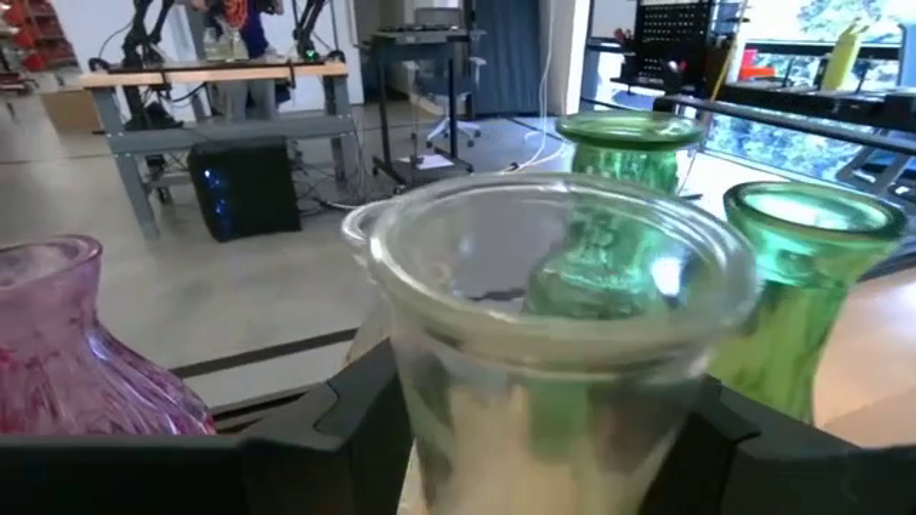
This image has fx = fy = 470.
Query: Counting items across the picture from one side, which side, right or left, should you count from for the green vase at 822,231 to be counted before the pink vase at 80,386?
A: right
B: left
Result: A: right
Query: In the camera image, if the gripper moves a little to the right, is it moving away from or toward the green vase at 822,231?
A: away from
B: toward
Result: B: toward
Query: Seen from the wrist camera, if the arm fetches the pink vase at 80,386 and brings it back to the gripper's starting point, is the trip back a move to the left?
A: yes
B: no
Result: B: no
